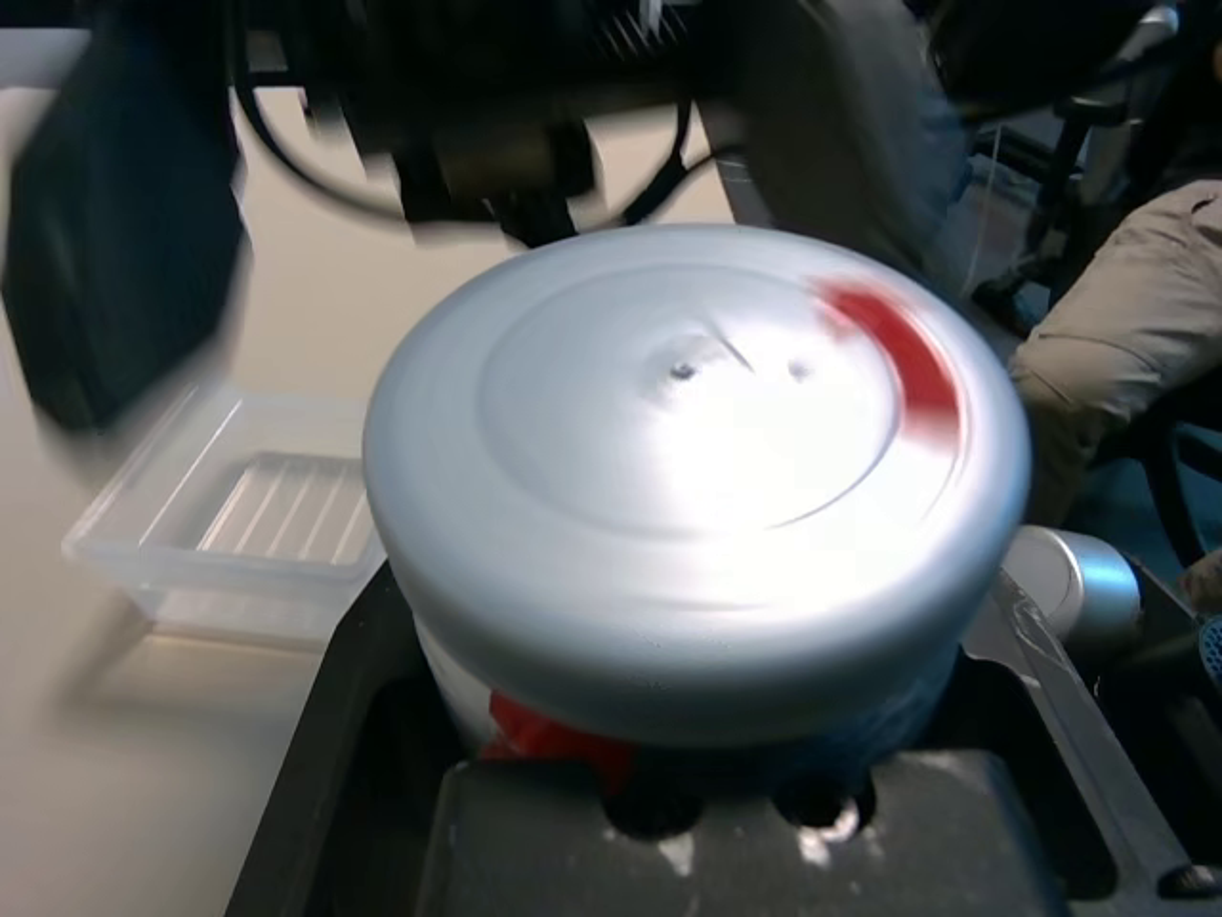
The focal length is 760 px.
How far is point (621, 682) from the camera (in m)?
0.059
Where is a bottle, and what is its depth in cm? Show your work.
Pixel: (697, 488)
Edge pixels: (367, 486), (1026, 486)
Size in pixels = 1026 - 367 = 659 px
Physical size: about 6.0 cm
Depth = focal length * physical size / size in pixels = 760 * 6.0 / 659 = 6.9 cm
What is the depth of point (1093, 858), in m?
0.066
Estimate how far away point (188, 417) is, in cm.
32.7
